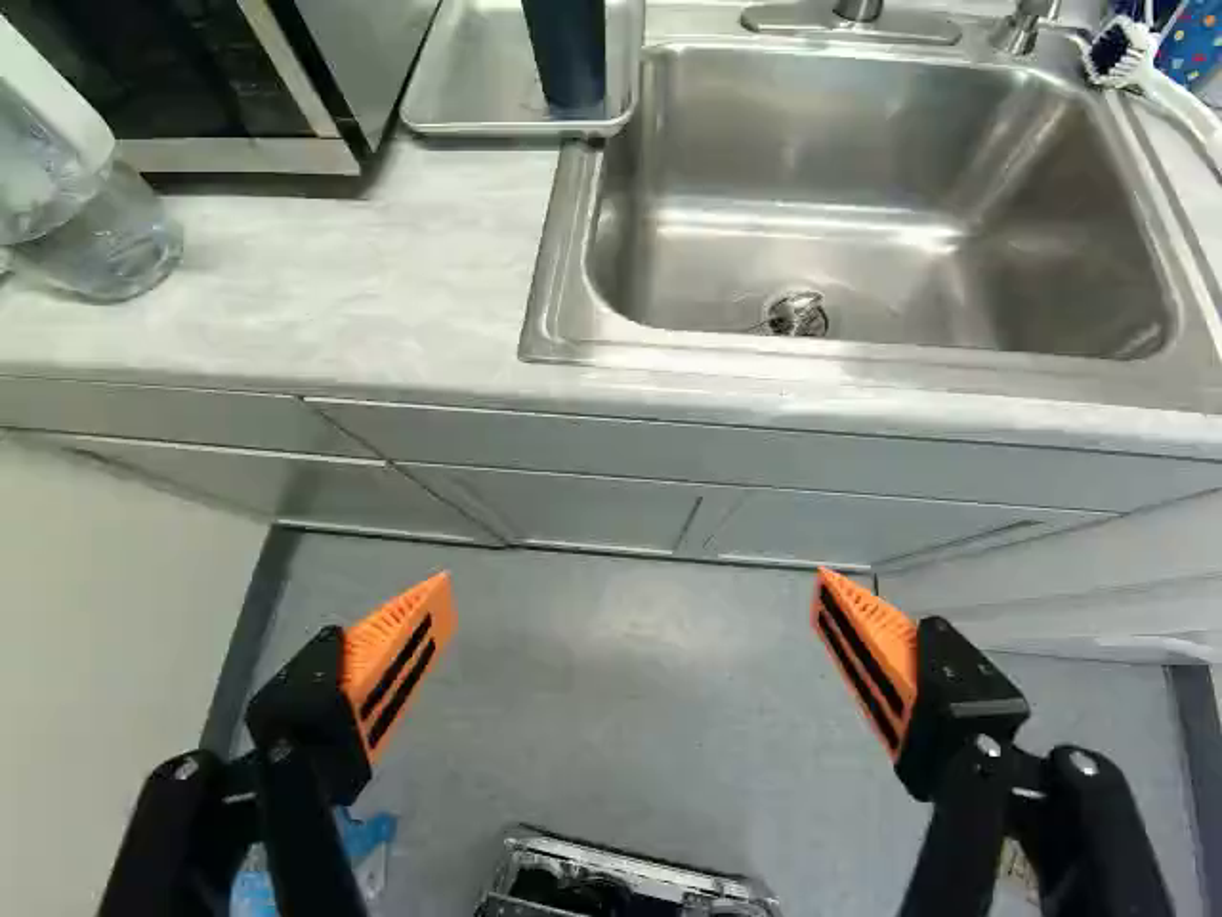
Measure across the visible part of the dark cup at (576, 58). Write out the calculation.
Physical size ~ 6.8 cm
Edges: (535, 60), (604, 58)
Apparent size = sqrt((604 - 535)**2 + (60 - 58)**2) = 69 px
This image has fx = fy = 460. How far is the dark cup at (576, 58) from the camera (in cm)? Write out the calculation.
Distance from the camera = focal length * physical size / apparent size = 460 * 6.8 / 69 = 45.3 cm
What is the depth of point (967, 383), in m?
0.371
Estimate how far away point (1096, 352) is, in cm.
45.4
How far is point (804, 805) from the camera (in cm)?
100.3
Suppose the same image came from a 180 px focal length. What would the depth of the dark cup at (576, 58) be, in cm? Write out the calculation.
Distance from the camera = focal length * physical size / apparent size = 180 * 6.8 / 69 = 17.7 cm
